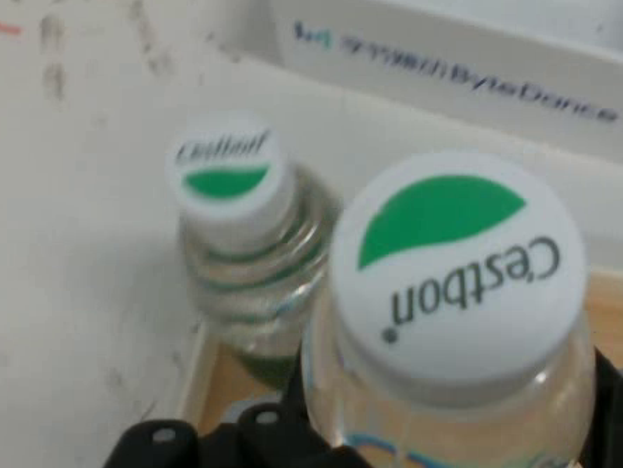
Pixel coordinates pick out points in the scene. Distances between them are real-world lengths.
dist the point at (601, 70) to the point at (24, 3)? Around 31.0 cm, point to point.
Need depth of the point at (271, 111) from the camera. 44.3 cm from the camera.
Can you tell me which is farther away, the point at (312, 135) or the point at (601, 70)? I think the point at (312, 135).
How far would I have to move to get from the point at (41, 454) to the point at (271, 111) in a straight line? The distance is about 20.2 cm.
